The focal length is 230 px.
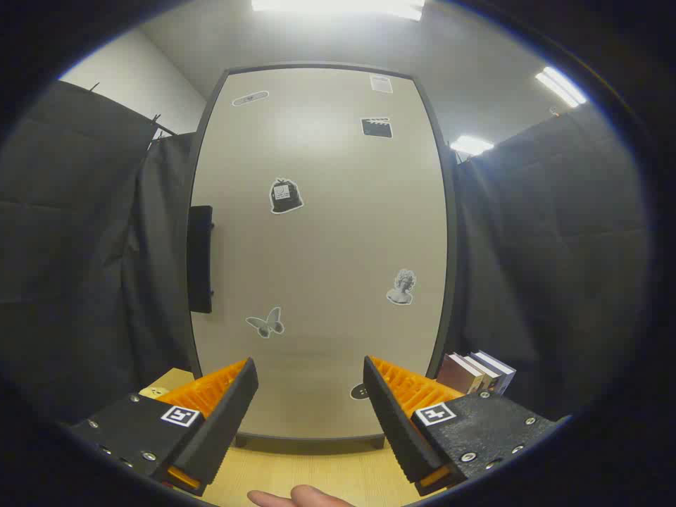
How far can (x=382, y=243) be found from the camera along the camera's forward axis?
287 millimetres

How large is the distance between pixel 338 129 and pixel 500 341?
110.7cm

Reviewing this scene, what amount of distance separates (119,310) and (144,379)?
426mm

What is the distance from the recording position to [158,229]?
805mm

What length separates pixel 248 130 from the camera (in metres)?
0.273

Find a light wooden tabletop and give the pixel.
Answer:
(315,471)

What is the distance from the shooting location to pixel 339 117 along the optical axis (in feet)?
0.923

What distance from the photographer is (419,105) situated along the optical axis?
291mm

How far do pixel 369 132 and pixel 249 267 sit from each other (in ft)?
0.883

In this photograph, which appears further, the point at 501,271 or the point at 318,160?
the point at 501,271

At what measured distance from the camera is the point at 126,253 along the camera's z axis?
77.9 cm

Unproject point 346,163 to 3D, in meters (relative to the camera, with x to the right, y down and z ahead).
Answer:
(0.014, -0.135, 0.282)

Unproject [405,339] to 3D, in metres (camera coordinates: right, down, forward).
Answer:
(0.097, 0.134, 0.291)

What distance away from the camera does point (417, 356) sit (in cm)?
29.3

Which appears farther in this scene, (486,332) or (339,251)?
(486,332)

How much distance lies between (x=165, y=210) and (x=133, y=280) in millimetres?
426

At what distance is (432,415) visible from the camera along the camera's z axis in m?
0.064

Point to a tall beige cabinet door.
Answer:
(322,239)

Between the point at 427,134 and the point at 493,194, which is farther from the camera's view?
the point at 493,194
